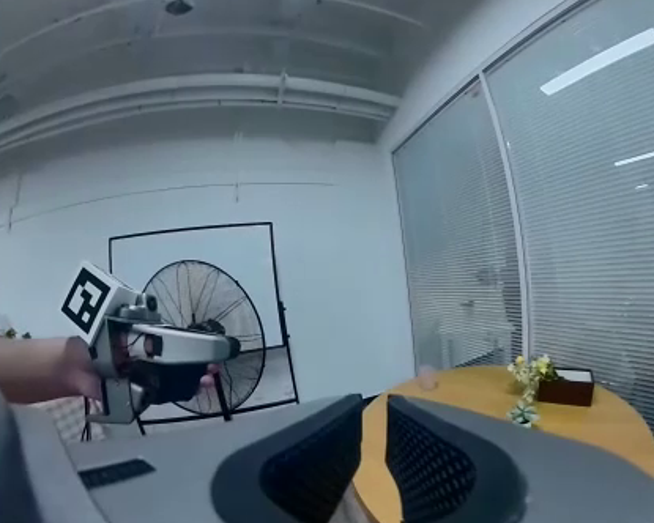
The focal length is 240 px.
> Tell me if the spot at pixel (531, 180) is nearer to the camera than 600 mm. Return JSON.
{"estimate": false}
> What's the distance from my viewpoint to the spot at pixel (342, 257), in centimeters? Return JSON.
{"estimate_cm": 216.5}
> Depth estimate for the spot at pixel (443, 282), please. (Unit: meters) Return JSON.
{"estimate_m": 1.607}
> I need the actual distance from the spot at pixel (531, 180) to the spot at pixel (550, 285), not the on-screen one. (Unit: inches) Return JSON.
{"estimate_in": 21.1}
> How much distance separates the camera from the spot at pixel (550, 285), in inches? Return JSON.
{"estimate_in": 32.0}
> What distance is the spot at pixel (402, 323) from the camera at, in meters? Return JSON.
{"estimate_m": 2.158}
